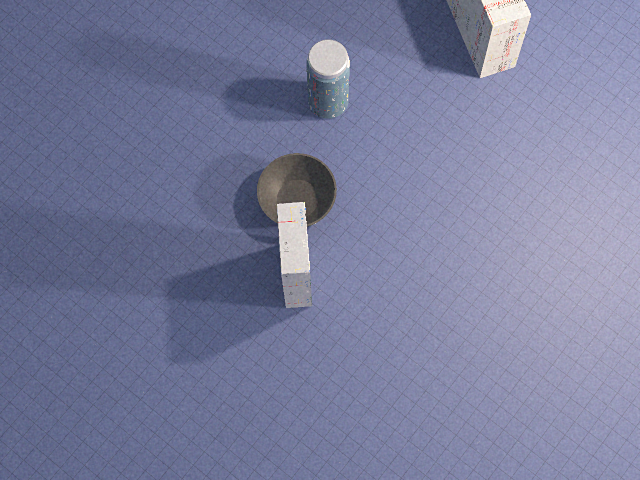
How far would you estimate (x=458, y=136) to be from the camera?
1.883 meters

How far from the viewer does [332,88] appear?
178.9 centimetres

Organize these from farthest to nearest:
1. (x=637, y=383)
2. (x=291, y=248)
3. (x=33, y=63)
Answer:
(x=33, y=63) > (x=637, y=383) > (x=291, y=248)

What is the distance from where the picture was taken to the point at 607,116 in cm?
189.1

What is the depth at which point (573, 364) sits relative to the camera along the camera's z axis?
1.767m

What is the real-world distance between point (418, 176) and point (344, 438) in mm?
414

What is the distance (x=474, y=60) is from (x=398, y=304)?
1.345 ft

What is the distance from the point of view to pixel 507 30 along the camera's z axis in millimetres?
1784

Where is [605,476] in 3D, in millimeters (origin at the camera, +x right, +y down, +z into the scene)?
(399, 331, 1716)

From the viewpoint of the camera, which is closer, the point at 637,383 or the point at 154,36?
the point at 637,383

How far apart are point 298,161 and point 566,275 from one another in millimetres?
432

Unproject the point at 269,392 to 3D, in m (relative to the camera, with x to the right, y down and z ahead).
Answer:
(-0.072, 0.219, 1.760)

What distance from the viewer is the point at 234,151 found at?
73.99 inches

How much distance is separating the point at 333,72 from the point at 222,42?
26.5 centimetres

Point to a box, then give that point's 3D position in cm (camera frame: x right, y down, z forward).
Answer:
[294,254], at (-3.4, 1.9, 164.5)

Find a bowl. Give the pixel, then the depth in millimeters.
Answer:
(297, 186), 1855 millimeters

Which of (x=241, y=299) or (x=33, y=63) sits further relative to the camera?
(x=33, y=63)

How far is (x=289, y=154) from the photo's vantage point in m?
1.831

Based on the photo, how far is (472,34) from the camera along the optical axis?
1873mm
